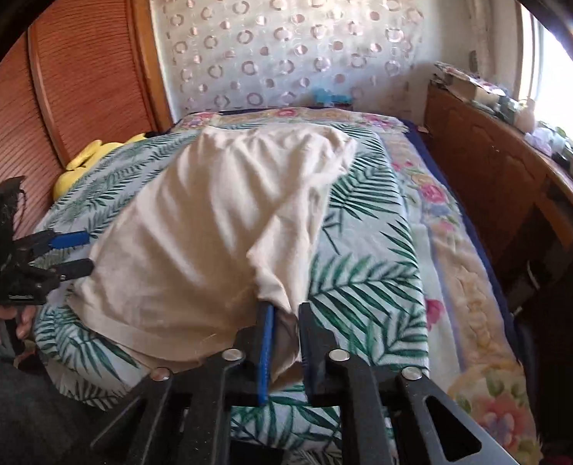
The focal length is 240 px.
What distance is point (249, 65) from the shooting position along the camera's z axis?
1752 millimetres

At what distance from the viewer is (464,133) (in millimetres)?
1169

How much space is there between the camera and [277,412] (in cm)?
14.7

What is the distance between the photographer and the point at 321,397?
0.201 ft

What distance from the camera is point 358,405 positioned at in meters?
0.050

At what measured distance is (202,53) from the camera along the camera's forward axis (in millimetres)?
1657

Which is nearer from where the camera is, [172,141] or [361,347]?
[361,347]

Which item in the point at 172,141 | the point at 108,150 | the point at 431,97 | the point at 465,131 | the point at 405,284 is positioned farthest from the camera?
the point at 431,97

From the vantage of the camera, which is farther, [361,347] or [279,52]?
[279,52]

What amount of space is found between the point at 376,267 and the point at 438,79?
215.0 cm

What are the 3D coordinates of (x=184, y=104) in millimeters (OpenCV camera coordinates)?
(-1036, -1340, 2058)

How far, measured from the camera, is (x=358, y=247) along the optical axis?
25.9cm

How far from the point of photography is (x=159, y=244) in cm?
22.3

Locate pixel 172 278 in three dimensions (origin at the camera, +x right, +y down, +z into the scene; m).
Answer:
(-0.107, 0.042, 0.202)

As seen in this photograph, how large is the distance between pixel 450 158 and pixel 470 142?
0.283m

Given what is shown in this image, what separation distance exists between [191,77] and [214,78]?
25.4 cm

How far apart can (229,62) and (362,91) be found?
4.001ft

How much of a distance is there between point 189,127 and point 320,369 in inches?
62.74

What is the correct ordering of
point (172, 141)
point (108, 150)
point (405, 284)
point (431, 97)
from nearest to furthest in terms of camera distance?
1. point (405, 284)
2. point (172, 141)
3. point (108, 150)
4. point (431, 97)

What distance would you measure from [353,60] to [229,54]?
1081 millimetres

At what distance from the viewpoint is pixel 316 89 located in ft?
6.125

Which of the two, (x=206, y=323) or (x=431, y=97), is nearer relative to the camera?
(x=206, y=323)

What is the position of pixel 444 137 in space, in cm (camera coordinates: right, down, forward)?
(121.4, -76.3, 144.8)
